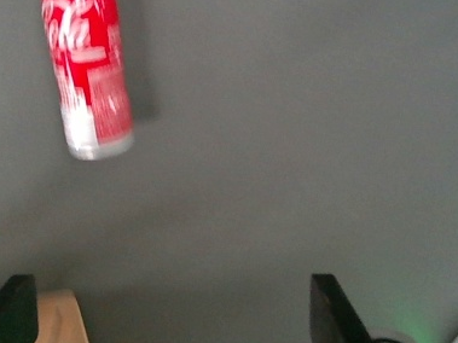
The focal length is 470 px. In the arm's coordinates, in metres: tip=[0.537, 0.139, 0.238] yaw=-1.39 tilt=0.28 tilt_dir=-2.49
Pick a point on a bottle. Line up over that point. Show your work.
Bottle: at (80, 17)
Going straight down, the gripper lands at: (147, 82)
Gap right in the picture ≈ -0.042 m
Gap up in the picture ≈ 0.061 m
Picture right, in the arm's axes = (cos(yaw), sin(yaw)) = (cos(-1.39), sin(-1.39)) = (0.180, -0.984)
Picture up, in the arm's axes = (-sin(yaw), cos(yaw)) = (0.984, 0.180)
Move = gap right * picture right + gap up * picture up = -0.042 * (0.180, -0.984) + 0.061 * (0.984, 0.180) = (0.052, 0.052) m
Target = tip + move = (0.537, 0.139) + (0.052, 0.052) = (0.589, 0.191) m
Distance to move = sqrt(0.052^2 + 0.052^2) = 0.074 m
Lined up before the move (within 0.02 m)? 0.074 >= 0.02, so no
